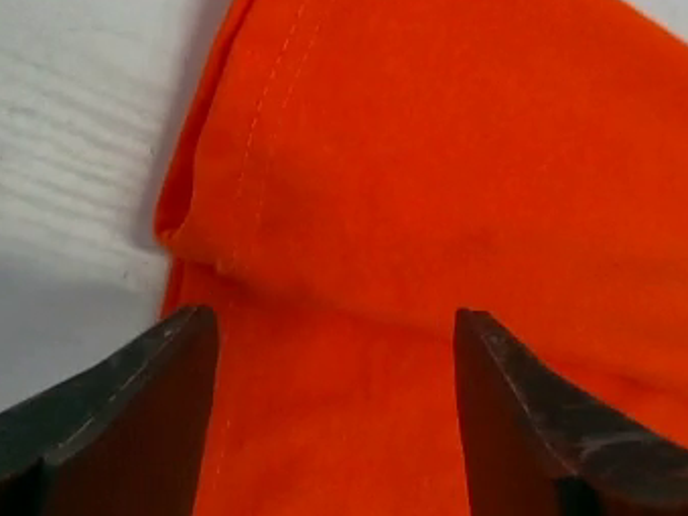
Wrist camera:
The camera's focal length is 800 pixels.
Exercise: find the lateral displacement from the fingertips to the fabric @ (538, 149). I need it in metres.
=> Approximately 0.05 m right.
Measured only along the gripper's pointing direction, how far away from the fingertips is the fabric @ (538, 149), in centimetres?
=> That'd be 8 cm.
